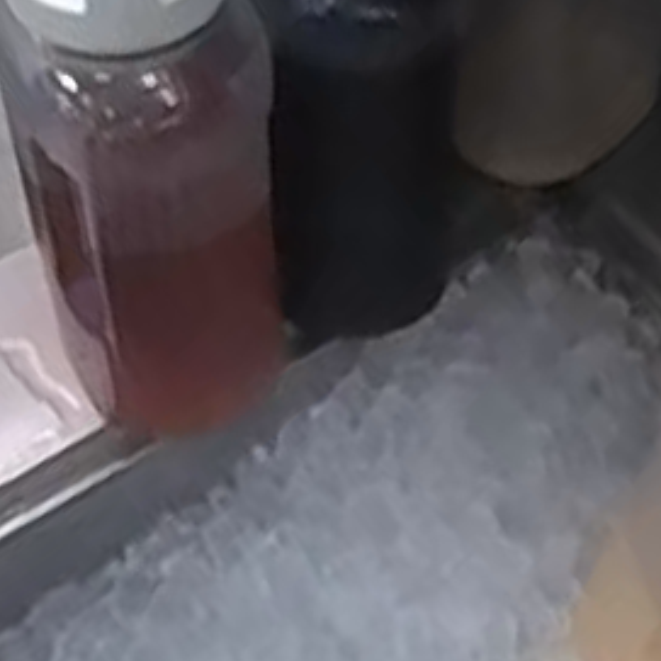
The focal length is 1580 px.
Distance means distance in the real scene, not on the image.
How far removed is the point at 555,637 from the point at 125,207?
33.0cm

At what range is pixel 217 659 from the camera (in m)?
0.836

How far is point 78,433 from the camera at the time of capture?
779 mm

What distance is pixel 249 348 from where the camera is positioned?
0.783 meters

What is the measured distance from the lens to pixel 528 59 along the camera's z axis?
2.693ft

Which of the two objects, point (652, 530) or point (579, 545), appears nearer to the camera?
point (652, 530)

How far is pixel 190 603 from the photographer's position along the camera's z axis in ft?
2.776

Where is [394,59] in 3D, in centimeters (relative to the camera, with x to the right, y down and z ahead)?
(2.7, -11.2, 66.3)

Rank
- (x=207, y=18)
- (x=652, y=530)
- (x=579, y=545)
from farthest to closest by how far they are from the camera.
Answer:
(x=579, y=545) → (x=652, y=530) → (x=207, y=18)

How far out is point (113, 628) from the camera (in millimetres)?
847

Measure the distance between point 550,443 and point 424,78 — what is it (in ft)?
0.693

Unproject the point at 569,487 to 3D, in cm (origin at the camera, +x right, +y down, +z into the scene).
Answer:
(12.6, 8.3, 82.9)

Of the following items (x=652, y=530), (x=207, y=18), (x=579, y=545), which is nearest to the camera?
(x=207, y=18)

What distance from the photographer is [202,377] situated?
78.4 cm

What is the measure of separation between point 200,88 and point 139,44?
0.029 metres

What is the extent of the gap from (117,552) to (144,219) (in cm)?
26.6

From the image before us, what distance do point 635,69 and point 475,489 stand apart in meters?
0.243

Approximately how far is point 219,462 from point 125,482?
0.062 m

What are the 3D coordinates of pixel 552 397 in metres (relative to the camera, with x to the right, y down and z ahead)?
(0.120, 0.036, 0.850)

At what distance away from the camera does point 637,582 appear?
2.459ft

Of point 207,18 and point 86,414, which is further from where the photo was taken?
point 86,414

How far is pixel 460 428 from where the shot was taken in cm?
84.3

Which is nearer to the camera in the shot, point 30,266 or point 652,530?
point 652,530
